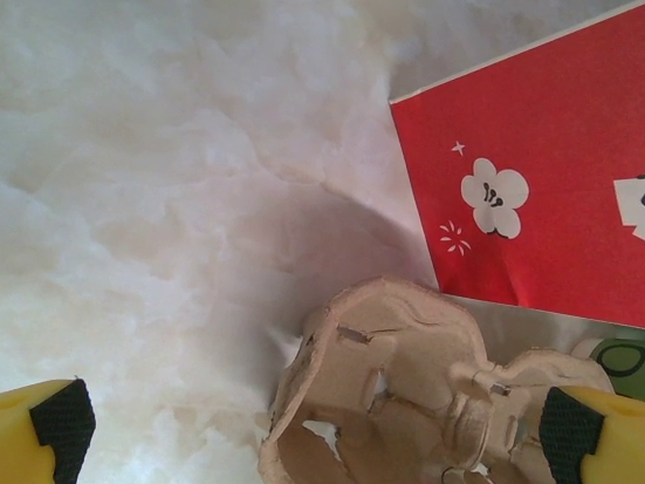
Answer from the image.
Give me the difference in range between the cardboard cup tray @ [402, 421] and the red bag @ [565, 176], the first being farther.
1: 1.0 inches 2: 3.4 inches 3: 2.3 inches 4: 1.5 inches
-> 3
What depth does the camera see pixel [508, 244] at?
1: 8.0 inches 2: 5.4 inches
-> 1
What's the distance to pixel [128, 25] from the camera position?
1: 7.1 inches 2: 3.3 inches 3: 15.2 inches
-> 1
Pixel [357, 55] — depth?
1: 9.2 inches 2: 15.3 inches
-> 1
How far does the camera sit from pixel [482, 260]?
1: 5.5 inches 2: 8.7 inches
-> 2
